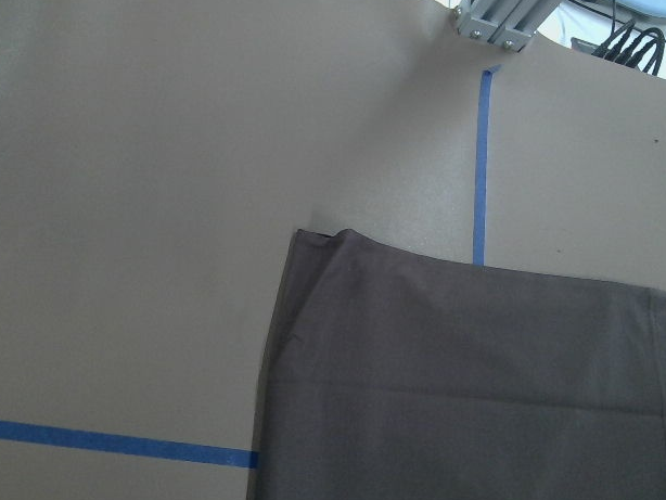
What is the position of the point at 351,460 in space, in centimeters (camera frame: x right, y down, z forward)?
(1.3, 13.9, 33.4)

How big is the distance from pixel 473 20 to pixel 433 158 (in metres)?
0.132

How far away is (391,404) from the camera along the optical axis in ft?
1.151

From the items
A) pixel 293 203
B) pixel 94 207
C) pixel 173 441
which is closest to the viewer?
pixel 173 441

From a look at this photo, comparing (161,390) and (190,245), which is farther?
(190,245)

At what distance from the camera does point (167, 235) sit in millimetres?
347

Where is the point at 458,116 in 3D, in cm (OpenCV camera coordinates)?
(10.9, -11.6, 43.8)

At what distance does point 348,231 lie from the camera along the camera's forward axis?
38.1cm

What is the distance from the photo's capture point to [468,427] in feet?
1.180

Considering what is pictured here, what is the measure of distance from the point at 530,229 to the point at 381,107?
16.1cm

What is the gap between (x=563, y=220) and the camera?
0.434m

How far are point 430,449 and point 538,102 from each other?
1.057 feet

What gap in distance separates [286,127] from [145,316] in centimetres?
17.6

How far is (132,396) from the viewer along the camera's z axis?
0.312m

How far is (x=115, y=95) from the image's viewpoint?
366mm

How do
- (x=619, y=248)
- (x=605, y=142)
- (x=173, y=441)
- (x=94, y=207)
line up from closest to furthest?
(x=173, y=441)
(x=94, y=207)
(x=619, y=248)
(x=605, y=142)

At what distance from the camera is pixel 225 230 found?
358 mm

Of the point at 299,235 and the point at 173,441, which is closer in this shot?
the point at 173,441

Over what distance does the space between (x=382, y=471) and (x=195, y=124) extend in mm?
279

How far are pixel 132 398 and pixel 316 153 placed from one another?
217 millimetres

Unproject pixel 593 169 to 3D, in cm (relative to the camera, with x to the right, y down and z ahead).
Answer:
(23.7, -7.3, 45.9)

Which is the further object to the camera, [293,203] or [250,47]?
[250,47]

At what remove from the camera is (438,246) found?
39.7cm
